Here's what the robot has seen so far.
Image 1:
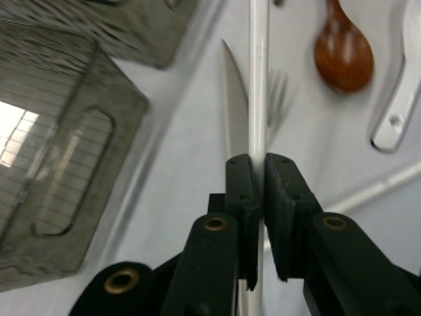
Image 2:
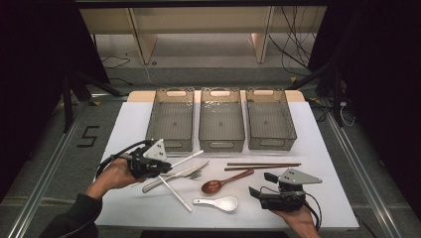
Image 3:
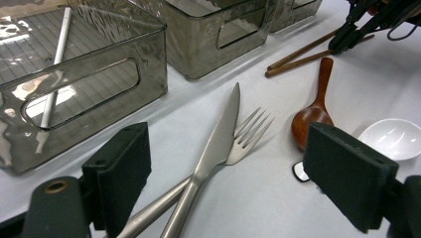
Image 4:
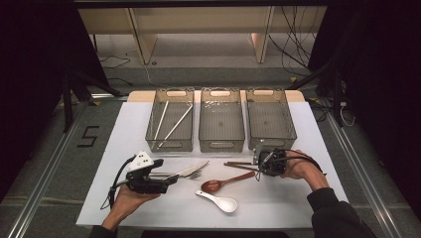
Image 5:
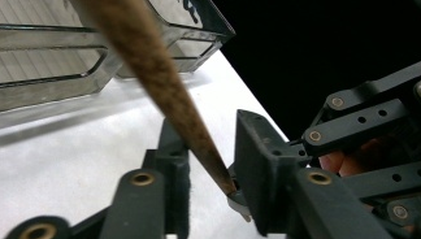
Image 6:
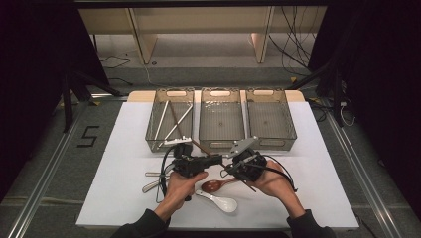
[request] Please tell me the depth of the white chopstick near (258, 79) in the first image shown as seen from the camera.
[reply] 8.4 centimeters.
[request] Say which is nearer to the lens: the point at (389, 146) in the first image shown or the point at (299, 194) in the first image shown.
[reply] The point at (299, 194) in the first image shown.
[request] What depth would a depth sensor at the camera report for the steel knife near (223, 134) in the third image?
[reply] 19.6 centimeters.
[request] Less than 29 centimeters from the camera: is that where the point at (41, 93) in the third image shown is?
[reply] Yes.
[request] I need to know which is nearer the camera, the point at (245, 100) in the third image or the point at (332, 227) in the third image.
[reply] The point at (332, 227) in the third image.
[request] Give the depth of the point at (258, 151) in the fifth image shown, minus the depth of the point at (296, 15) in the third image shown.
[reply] -27.7 centimeters.
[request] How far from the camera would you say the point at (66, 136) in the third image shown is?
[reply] 17.0 centimeters.
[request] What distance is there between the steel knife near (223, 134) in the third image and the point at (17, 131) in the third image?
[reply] 15.0 centimeters.
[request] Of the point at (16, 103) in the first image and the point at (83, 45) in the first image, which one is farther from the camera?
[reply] The point at (16, 103) in the first image.
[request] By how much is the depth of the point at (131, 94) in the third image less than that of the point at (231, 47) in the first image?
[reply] 4.5 centimeters.
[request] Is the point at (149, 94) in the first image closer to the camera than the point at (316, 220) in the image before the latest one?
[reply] No.
